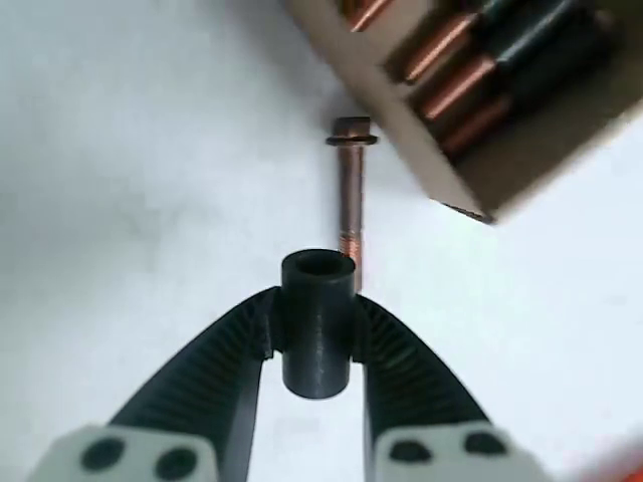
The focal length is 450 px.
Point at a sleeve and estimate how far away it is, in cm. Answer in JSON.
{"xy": [316, 301], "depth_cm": 12.2}
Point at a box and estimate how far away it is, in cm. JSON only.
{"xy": [413, 126], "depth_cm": 14.4}
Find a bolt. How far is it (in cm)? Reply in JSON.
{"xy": [350, 191], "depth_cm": 18.6}
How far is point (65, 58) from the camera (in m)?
0.169
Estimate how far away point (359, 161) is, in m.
0.183
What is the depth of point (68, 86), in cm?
17.2
